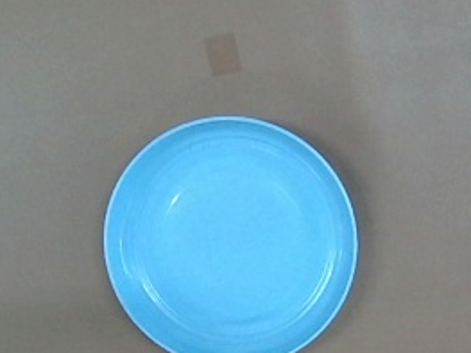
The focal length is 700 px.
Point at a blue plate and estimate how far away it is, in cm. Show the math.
Location: (230, 244)
Edge pixels: (102, 242), (359, 242)
Apparent size = 359 − 102 = 257 px
True size ≈ 20.0 cm
Distance from the camera = focal length × true size ÷ apparent size = 700 × 20.0 ÷ 257 = 54.5 cm
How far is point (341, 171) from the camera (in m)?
0.555
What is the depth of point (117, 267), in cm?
54.6
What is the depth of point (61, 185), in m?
0.557
